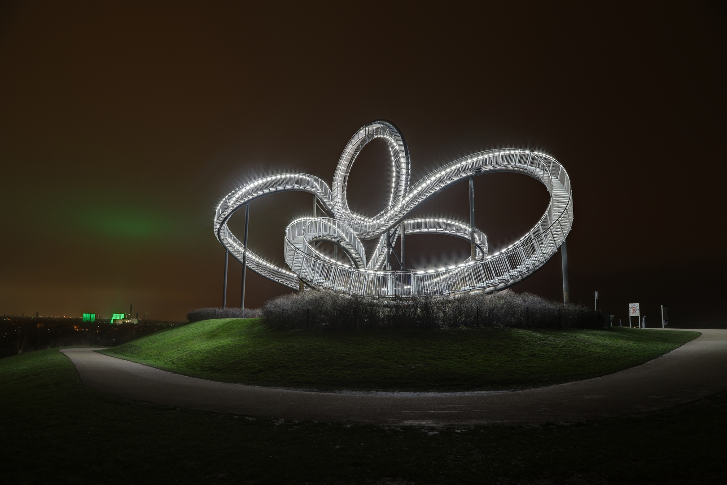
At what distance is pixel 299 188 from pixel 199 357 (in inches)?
762

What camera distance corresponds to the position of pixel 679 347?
60.5ft

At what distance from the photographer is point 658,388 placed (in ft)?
36.0

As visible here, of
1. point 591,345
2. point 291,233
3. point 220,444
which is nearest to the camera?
point 220,444

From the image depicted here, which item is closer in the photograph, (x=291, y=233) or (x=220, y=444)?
(x=220, y=444)

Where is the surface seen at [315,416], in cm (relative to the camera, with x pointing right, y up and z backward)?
(-94, -340, -905)

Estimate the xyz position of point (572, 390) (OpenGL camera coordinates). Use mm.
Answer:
(5203, -3664, -11484)

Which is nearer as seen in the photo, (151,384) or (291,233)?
(151,384)

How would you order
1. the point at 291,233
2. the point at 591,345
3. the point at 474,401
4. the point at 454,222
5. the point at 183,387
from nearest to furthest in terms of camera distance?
1. the point at 474,401
2. the point at 183,387
3. the point at 591,345
4. the point at 291,233
5. the point at 454,222

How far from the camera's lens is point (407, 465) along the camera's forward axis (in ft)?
21.3

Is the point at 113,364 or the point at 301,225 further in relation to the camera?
the point at 301,225

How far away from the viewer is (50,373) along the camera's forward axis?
587 inches

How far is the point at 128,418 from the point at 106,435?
1.06 meters

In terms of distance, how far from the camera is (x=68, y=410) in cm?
945

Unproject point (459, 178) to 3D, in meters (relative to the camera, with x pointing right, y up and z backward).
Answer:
(5.37, 3.57, -25.78)

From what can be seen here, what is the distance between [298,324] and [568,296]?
45.2 feet

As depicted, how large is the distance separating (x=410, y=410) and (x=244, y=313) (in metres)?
27.0

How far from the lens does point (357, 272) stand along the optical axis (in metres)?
24.3

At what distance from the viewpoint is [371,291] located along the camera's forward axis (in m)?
23.8

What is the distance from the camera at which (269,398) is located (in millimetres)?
11055

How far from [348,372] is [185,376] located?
559cm

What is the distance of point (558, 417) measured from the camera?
28.5 ft

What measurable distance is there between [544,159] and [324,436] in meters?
20.2
